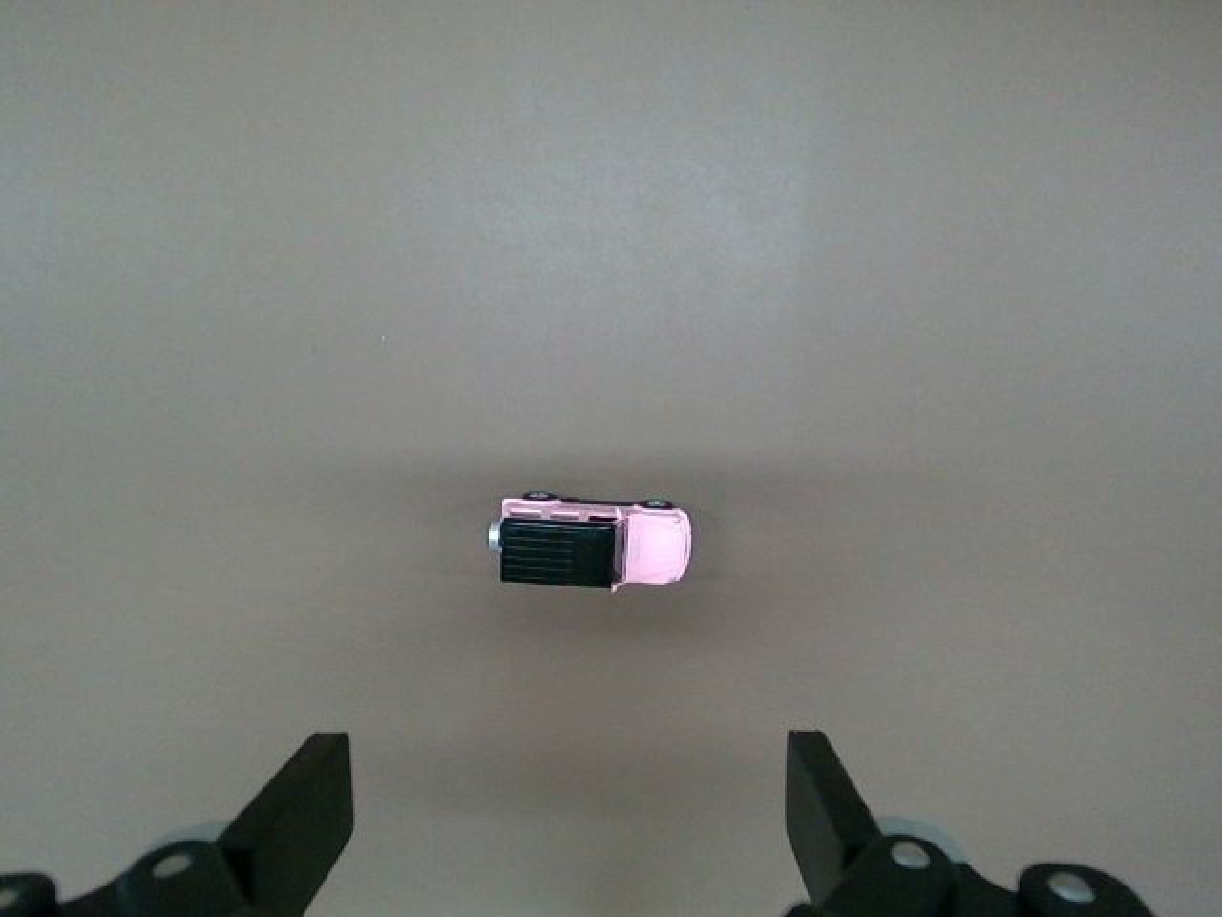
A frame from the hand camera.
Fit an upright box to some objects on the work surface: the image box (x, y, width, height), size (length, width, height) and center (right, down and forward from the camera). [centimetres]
pink toy car: [489, 491, 202, 101]; [12.5, 5.1, 5.9]; [-1.1, 5.0, 48.3] cm

